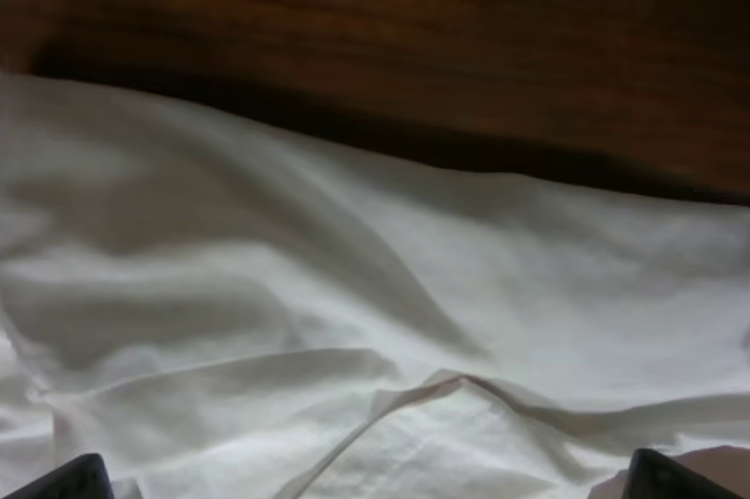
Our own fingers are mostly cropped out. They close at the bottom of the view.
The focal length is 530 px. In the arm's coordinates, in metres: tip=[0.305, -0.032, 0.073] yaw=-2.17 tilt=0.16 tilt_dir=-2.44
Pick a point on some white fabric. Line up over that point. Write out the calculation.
White fabric: at (361, 347)
Going straight down, the gripper lands at: (335, 308)
Gap right in the picture ≈ 0.007 m
Gap up in the picture ≈ -0.016 m
Picture right, in the arm's axes = (cos(yaw), sin(yaw)) = (cos(-2.17), sin(-2.17)) = (-0.564, -0.826)
Picture up, in the arm's axes = (-sin(yaw), cos(yaw)) = (0.826, -0.564)
Move = gap right · picture right + gap up · picture up = 0.007 · (-0.564, -0.826) + (-0.016) · (0.826, -0.564) = (-0.017, 0.003) m
Target = tip + move = (0.305, -0.032) + (-0.017, 0.003) = (0.288, -0.029) m
Distance to move = √((-0.017)² + 0.003²) = 0.017 m
Already lined up (within 0.02 m)? 0.017 < 0.02, so yes
